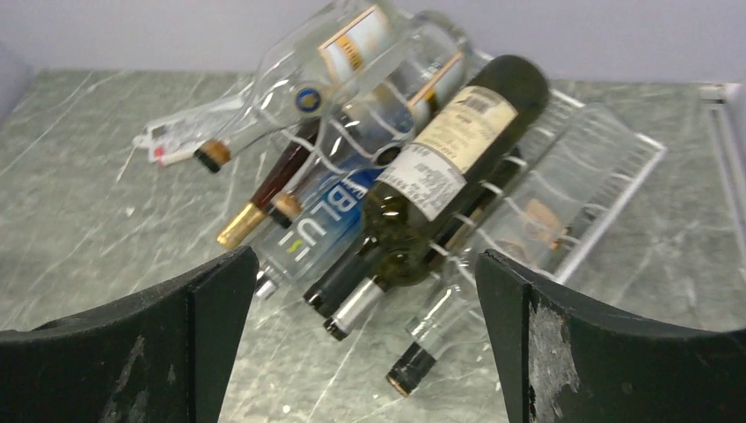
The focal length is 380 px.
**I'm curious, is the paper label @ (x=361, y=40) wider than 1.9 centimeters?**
yes

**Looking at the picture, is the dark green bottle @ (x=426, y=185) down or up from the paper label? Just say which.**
down

